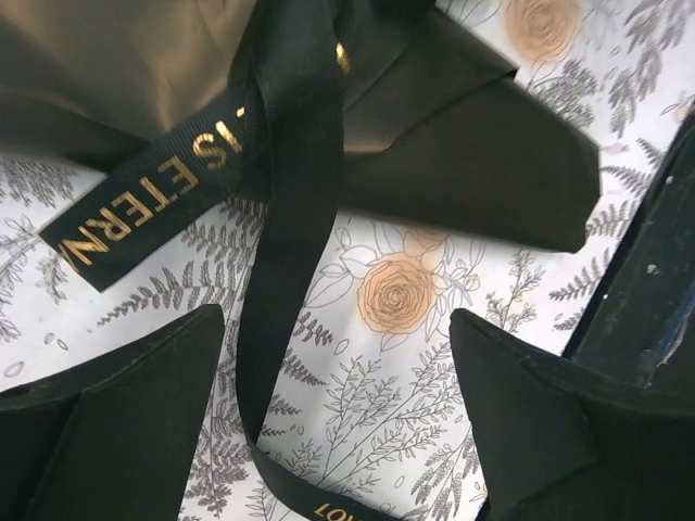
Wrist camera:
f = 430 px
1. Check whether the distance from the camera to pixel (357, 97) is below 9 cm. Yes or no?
No
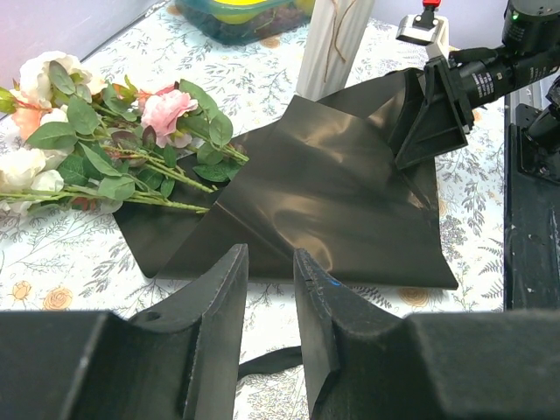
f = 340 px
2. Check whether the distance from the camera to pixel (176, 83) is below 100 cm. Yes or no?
Yes
